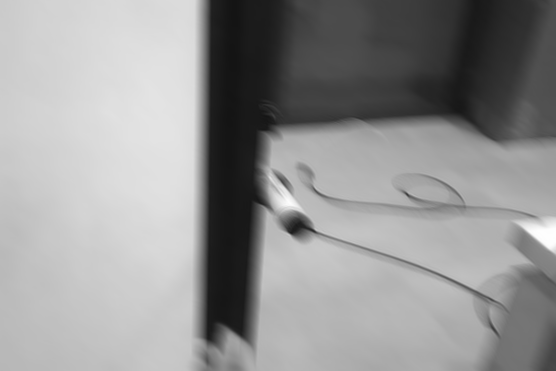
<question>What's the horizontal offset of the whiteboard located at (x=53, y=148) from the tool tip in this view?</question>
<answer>left by 4.5 in</answer>
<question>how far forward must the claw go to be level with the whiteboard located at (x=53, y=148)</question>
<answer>7.1 in</answer>
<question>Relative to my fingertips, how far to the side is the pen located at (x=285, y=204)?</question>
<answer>right by 0.7 in</answer>
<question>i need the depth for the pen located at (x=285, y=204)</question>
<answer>11.7 in</answer>
